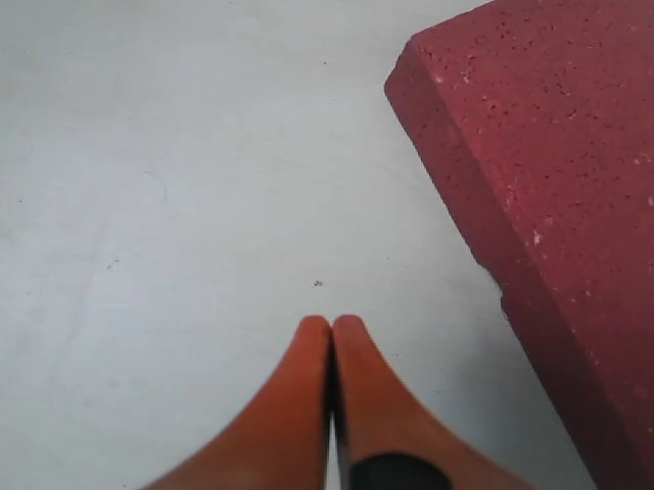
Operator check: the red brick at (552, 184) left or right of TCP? right
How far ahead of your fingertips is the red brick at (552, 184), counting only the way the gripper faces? 9.7 cm
